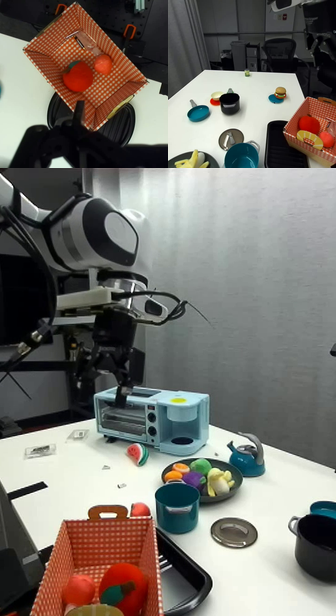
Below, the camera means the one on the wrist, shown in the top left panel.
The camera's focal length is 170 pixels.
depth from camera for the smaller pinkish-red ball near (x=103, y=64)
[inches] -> Roughly 17.5 in.
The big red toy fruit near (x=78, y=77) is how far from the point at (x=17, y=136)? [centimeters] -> Somewhere around 29.3 cm.
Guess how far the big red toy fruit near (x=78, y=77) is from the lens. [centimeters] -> I'd estimate 43.1 cm.
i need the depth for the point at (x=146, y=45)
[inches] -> It's roughly 19.1 in from the lens.
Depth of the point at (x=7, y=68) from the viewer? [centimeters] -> Depth: 56.7 cm.
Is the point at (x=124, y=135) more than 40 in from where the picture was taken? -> No.
